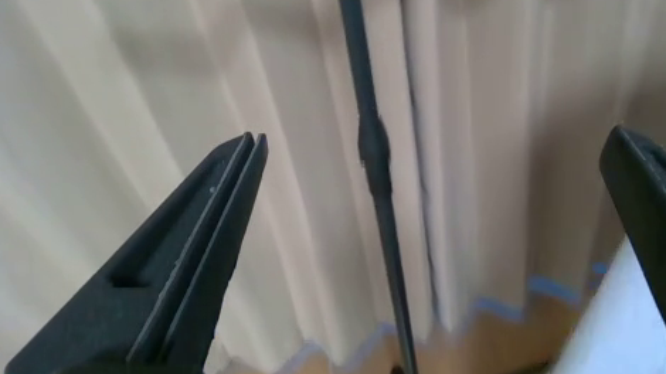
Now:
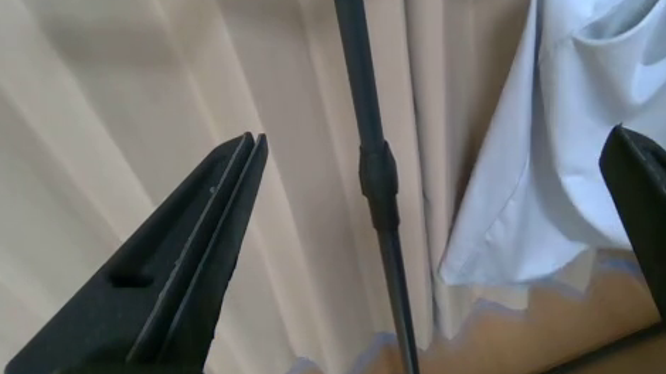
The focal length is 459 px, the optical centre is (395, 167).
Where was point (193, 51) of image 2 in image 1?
[225, 55]
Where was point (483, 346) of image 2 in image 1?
[480, 339]
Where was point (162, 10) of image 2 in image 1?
[202, 21]
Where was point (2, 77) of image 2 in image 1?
[72, 73]
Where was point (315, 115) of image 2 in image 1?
[326, 112]
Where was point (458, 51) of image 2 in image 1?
[450, 59]
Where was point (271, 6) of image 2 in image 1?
[291, 18]
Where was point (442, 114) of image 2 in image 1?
[437, 114]
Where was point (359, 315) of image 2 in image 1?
[363, 303]
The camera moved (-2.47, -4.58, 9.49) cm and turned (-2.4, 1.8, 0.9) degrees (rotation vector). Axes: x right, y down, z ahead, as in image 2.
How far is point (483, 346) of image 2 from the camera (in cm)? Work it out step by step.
Same point in image 1: (480, 339)
Lens distortion: small
Without the rotation = (480, 339) rotated by (2.4, -1.8, -0.9) degrees = (467, 315)
Parallax in y = 315 − 346 = -31 px
Pixels from centre = 315 − 167 = 148 px
Depth = (focal length × move down − pixels from centre × move ahead) ÷ parallax = (459 × (-4.58) − 148 × 9.49) ÷ (-31) = (-2102.22 − 1404.52) ÷ (-31) = -3506.74 ÷ (-31) = 113.1 cm
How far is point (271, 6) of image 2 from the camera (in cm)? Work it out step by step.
Same point in image 1: (291, 18)
Lens distortion: small
Without the rotation = (291, 18) rotated by (2.4, -1.8, -0.9) degrees = (272, -3)
Parallax in y = -3 − 6 = -9 px, too small to triangulate
Depth ≈ 53.9 cm
